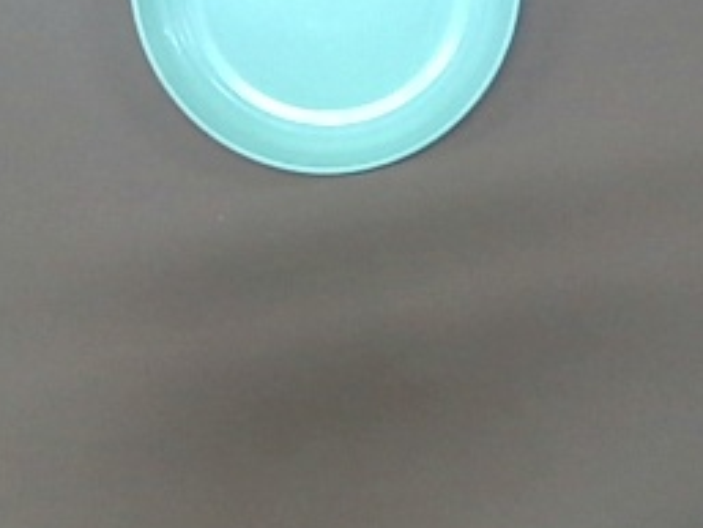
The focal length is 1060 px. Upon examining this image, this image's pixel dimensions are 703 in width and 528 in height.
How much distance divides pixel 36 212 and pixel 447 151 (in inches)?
8.94

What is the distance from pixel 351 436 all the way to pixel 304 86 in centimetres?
20.1

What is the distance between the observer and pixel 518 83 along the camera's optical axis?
0.563 meters

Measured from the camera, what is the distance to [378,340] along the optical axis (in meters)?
0.600

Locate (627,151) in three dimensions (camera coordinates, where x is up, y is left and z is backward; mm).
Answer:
(62, -150, -573)

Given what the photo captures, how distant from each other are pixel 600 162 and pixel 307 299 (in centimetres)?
17.7

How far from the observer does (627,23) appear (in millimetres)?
555

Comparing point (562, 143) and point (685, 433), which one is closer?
point (562, 143)

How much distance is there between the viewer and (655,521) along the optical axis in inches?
24.71

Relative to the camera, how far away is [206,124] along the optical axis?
0.546 metres

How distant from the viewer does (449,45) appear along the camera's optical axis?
0.550 m

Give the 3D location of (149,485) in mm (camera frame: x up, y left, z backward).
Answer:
(-126, 117, -623)

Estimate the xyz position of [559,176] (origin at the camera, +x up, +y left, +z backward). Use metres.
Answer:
(0.049, -0.113, -0.576)

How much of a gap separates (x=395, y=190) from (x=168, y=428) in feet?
0.619

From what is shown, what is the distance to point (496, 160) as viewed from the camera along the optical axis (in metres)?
0.574

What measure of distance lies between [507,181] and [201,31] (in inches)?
7.21

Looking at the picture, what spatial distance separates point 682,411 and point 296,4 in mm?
315

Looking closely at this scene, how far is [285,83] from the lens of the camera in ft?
1.830

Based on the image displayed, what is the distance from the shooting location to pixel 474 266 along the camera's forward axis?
1.932 ft
